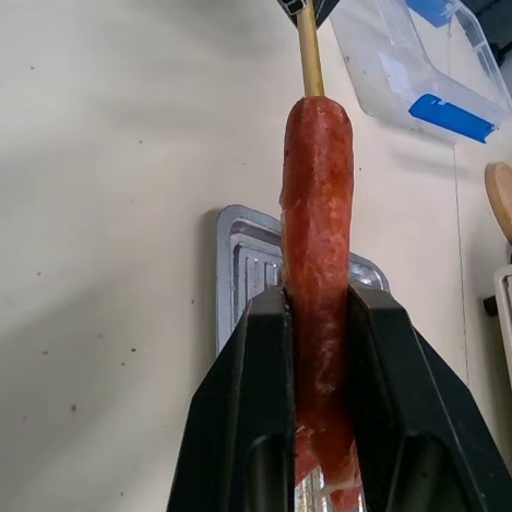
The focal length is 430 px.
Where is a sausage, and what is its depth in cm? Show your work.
Pixel: (317, 185)
Edge pixels: (315, 97), (323, 471)
Apparent span = sqrt((323 - 315)^2 + (471 - 97)^2) = 374 px
Actual span: about 7.9 cm
Distance = focal length * actual span / apparent span = 430 * 7.9 / 374 = 9.1 cm
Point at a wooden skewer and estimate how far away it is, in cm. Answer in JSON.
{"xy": [305, 19], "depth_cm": 11.4}
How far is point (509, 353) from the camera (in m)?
0.330
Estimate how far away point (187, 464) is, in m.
0.059
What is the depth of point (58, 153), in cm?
16.2
